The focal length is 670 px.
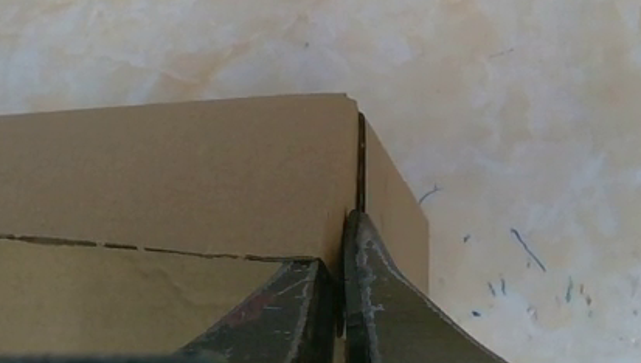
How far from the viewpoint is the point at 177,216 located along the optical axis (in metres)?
0.153

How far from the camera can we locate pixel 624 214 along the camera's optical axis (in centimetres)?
30.6

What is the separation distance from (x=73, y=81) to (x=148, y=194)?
0.270 metres

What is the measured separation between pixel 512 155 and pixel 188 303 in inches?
8.56

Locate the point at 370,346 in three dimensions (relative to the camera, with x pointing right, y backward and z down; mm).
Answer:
(6, -79, 19)

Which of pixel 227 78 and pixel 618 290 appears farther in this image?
pixel 227 78

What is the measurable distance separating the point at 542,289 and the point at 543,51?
0.118m

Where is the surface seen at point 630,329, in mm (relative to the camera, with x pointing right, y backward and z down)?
(139, -297, 66)

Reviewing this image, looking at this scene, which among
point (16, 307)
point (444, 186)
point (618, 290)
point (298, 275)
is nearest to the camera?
point (298, 275)

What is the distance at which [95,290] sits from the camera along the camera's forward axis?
0.158 metres

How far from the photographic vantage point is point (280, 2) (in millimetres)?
375

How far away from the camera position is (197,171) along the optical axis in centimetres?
16.3

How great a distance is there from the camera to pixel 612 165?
1.021 ft

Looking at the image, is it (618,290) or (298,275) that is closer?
(298,275)

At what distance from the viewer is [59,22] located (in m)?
0.413

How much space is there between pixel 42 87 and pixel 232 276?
31.1 cm

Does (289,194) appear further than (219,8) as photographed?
No

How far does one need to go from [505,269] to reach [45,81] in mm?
285

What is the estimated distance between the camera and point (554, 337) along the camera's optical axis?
30.5 cm

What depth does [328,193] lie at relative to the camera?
14.8 centimetres

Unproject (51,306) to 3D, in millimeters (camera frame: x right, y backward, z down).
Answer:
(-63, -163, 29)

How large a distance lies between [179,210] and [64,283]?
0.107ft

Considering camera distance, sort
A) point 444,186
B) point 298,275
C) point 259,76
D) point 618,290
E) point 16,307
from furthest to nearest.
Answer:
1. point 259,76
2. point 444,186
3. point 618,290
4. point 16,307
5. point 298,275
